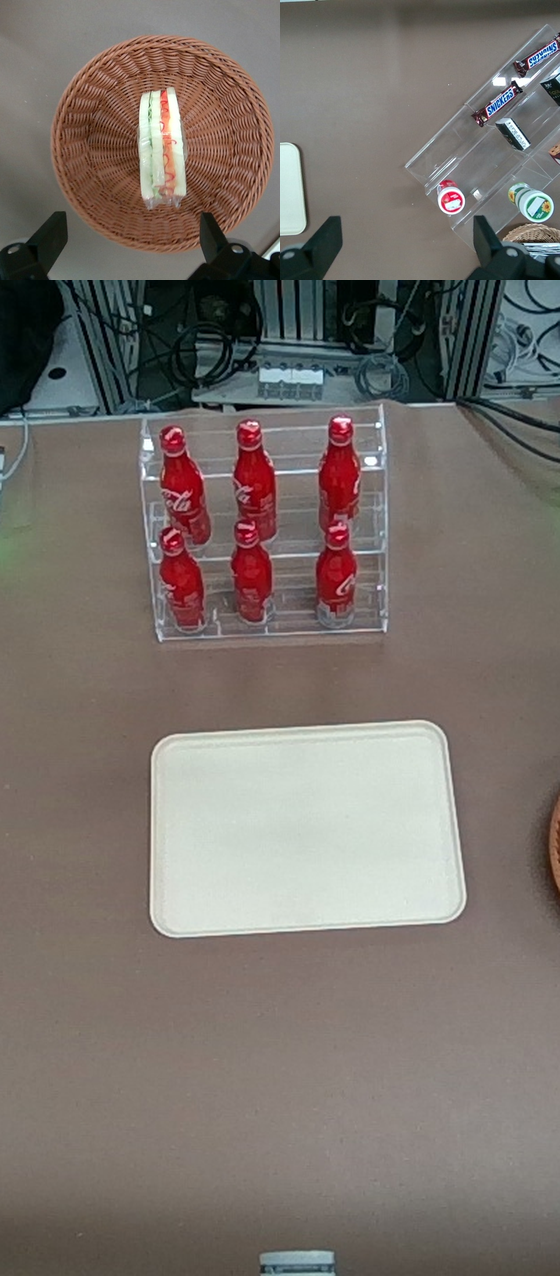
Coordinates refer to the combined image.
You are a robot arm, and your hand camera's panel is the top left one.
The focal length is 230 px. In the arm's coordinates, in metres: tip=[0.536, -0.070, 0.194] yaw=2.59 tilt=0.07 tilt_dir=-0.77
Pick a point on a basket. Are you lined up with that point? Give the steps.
Basket: pixel (98, 145)
Going straight down, the gripper lands at: (144, 183)
Offset right in the picture ~ -0.080 m
Offset up in the picture ~ 0.021 m
Picture right, in the arm's axes = (cos(yaw), sin(yaw)) = (cos(2.59), sin(2.59)) = (-0.852, 0.524)
Picture up, in the arm's axes = (-sin(yaw), cos(yaw)) = (-0.524, -0.852)
Move = offset right * picture right + offset up * picture up = -0.080 * (-0.852, 0.524) + 0.021 * (-0.524, -0.852) = (0.057, -0.060) m
New position = tip + move = (0.536, -0.070) + (0.057, -0.060) = (0.593, -0.130) m
Distance to move = sqrt(0.057**2 + (-0.060)**2) = 0.083 m
Lined up (within 0.02 m)? 0.083 >= 0.02, so no
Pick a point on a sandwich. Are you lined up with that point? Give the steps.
Sandwich: pixel (162, 149)
Going straight down, the gripper lands at: (144, 183)
Offset right in the picture ~ 0.019 m
Offset up in the picture ~ 0.033 m
Picture right, in the arm's axes = (cos(yaw), sin(yaw)) = (cos(2.59), sin(2.59)) = (-0.852, 0.524)
Picture up, in the arm's axes = (-sin(yaw), cos(yaw)) = (-0.524, -0.852)
Move = offset right * picture right + offset up * picture up = 0.019 * (-0.852, 0.524) + 0.033 * (-0.524, -0.852) = (-0.033, -0.018) m
New position = tip + move = (0.536, -0.070) + (-0.033, -0.018) = (0.503, -0.088) m
Distance to move = sqrt((-0.033)**2 + (-0.018)**2) = 0.038 m
Lined up (within 0.02 m)? 0.038 >= 0.02, so no
